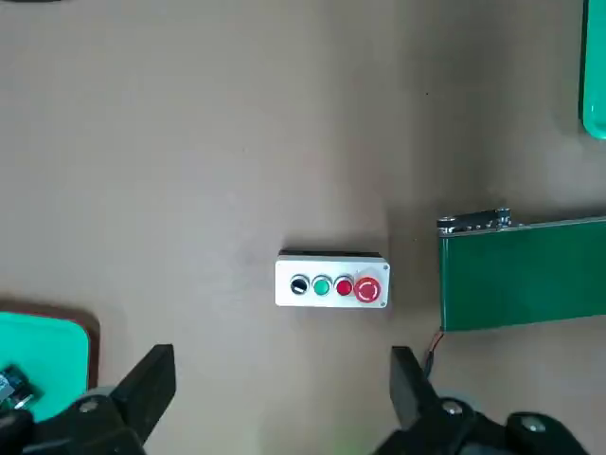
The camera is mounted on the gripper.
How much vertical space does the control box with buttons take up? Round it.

9 centimetres.

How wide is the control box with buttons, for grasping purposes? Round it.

8 centimetres.

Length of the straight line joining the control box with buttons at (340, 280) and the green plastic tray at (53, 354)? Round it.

50 centimetres.

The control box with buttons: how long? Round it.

17 centimetres.

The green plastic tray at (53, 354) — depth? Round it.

62 centimetres.

